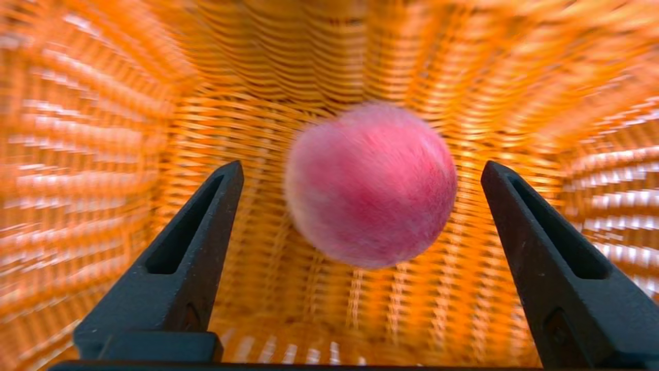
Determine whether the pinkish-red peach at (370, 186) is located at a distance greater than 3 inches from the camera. yes
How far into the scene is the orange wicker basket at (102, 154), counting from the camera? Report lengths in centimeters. 17.0
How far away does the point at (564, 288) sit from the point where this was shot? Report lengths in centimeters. 7.5
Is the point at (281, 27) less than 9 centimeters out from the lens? no
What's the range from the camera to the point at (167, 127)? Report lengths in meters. 0.200
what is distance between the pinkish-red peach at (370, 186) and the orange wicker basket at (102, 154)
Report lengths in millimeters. 139
